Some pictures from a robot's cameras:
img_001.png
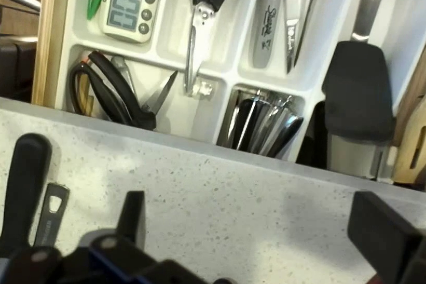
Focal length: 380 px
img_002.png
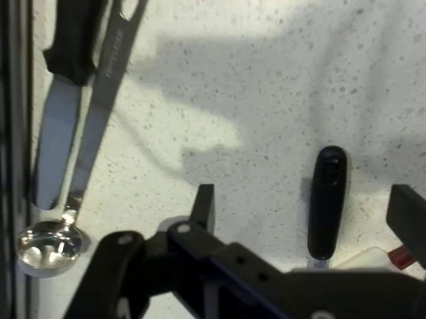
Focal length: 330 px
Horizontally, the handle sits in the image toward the right.
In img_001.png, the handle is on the left.
